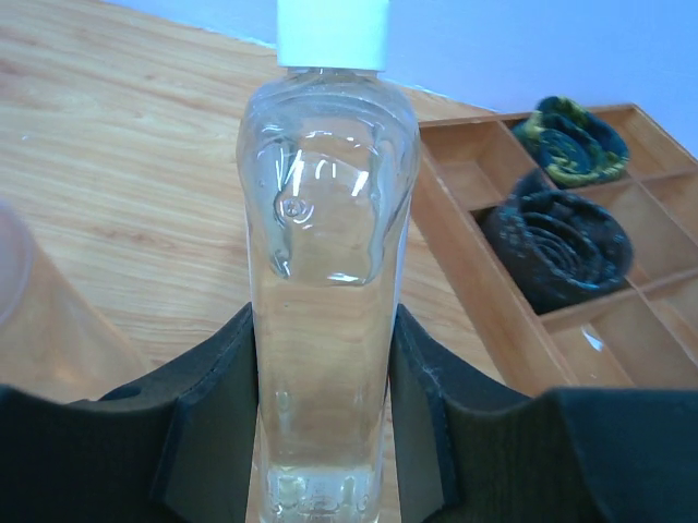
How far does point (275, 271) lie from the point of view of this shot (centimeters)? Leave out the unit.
11.0

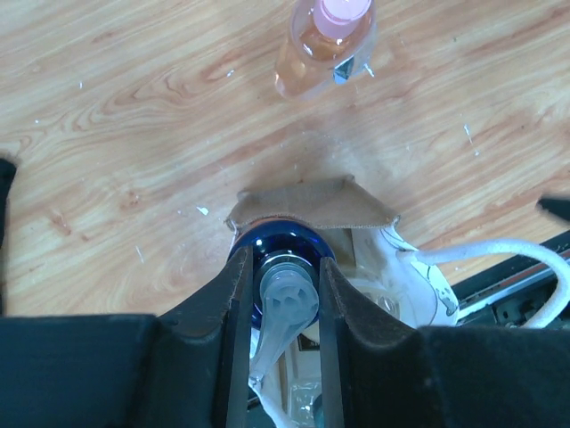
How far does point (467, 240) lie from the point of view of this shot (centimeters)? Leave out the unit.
44.3

